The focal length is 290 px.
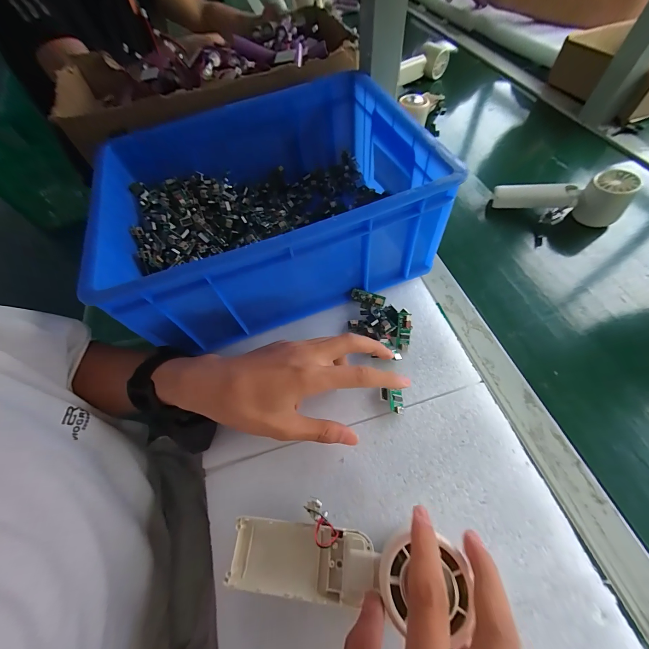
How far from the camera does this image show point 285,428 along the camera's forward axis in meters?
0.23

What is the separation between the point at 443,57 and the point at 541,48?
14.04 inches

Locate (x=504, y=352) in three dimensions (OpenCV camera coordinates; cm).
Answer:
(20.2, 3.2, 32.5)

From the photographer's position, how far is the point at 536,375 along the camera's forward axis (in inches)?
12.41

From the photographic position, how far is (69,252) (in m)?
1.72

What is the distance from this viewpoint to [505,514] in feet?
0.76

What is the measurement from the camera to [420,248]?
324 mm

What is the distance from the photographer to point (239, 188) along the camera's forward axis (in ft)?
1.40

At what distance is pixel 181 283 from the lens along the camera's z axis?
241mm

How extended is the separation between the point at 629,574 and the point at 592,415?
0.13 metres

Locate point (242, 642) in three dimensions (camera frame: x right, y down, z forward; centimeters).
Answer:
(-5.9, 22.8, 20.7)

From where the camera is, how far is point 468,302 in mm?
367

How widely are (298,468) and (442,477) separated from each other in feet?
0.41

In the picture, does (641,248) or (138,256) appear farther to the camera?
(641,248)

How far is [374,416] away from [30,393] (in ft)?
0.90

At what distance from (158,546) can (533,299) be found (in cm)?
50.6

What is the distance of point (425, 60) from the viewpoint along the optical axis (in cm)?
62.1

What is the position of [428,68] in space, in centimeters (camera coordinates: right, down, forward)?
(22.6, -55.9, 63.2)

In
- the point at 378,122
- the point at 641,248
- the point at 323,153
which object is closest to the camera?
the point at 378,122

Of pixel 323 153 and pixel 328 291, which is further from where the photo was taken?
pixel 323 153

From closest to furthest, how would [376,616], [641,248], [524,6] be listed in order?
[376,616], [641,248], [524,6]

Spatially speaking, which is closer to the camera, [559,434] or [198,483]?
[559,434]

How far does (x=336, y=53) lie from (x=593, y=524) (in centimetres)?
59.5
